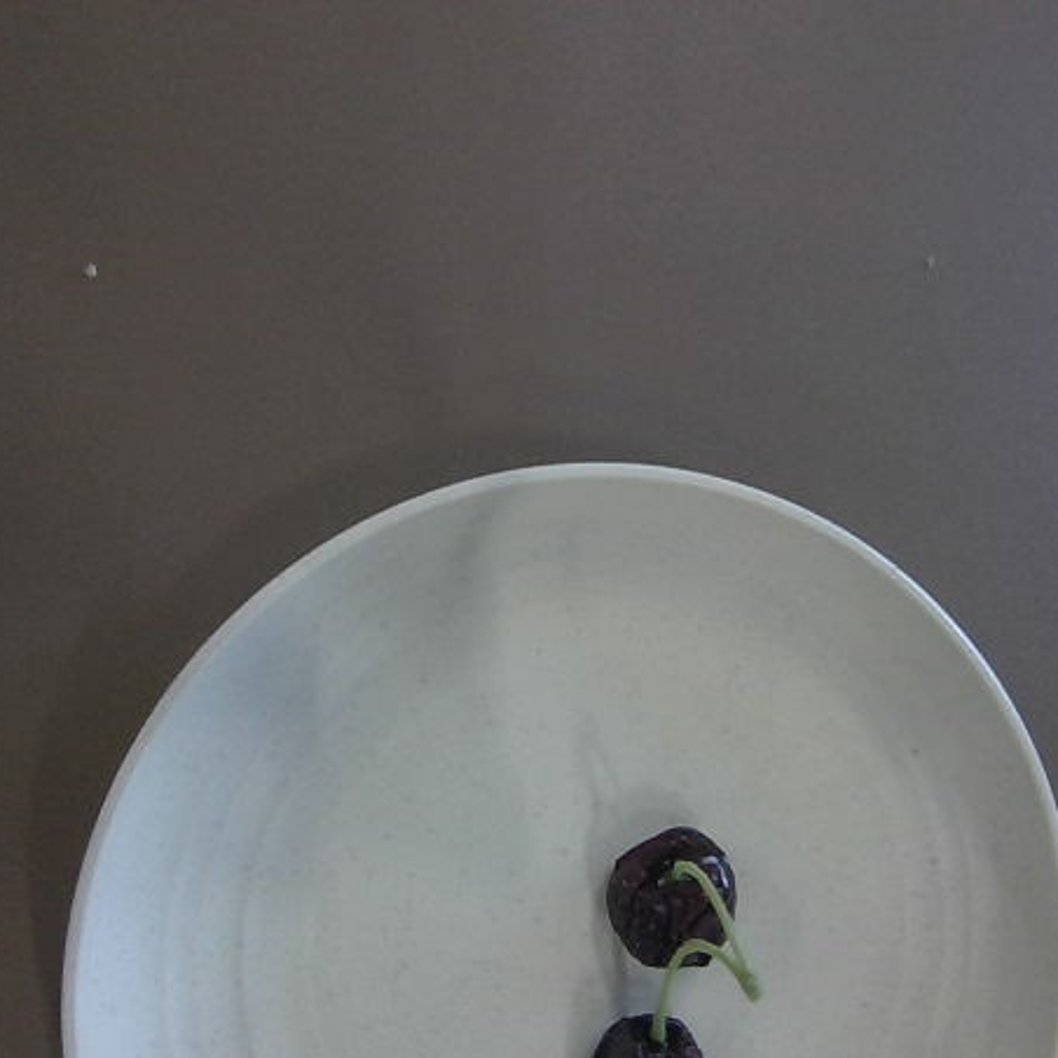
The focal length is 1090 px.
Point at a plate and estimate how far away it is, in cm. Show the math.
Pixel: (342, 820)
Edges: (111, 793), (1049, 793)
Size in pixels = 1049 − 111 = 938 px
True size ≈ 18.4 cm
Distance from the camera = focal length × true size ÷ size in pixels = 1090 × 18.4 ÷ 938 = 21.4 cm
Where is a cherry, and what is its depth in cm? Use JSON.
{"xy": [670, 895], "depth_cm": 22.6}
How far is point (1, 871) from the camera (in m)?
0.216
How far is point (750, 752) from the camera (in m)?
0.240
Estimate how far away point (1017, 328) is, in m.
0.263
